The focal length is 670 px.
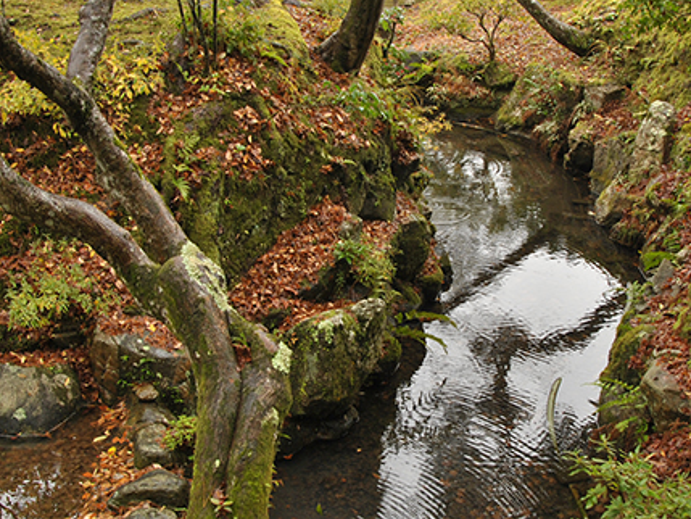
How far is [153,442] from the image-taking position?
6.04 meters

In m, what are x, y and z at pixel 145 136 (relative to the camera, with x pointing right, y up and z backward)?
(-2.25, 1.40, -7.65)

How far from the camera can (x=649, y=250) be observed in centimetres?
978

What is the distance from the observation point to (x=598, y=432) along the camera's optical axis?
6488 millimetres

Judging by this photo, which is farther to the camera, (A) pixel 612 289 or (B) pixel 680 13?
(A) pixel 612 289

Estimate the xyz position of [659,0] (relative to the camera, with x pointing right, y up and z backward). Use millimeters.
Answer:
(3211, 2639, -6621)

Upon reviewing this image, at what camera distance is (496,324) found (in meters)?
8.99

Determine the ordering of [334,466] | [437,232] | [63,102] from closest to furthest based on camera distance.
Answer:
[63,102]
[334,466]
[437,232]

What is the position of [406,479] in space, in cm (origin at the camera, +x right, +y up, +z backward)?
(59, -210, -636)

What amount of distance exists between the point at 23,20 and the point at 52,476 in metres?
6.36

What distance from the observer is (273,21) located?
9.36 metres

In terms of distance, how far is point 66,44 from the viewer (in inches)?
334

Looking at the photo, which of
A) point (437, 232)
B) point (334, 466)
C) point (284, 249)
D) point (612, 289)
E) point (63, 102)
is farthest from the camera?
point (437, 232)

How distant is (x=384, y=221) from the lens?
9175 mm

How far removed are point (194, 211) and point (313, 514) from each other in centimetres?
339

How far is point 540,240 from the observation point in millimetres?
11425

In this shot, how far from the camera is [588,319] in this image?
29.7 ft

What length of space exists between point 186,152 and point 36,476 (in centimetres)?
354

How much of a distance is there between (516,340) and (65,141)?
19.6ft

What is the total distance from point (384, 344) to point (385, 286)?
0.68 m

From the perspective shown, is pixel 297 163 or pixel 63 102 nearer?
pixel 63 102

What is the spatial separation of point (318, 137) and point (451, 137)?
8550 mm
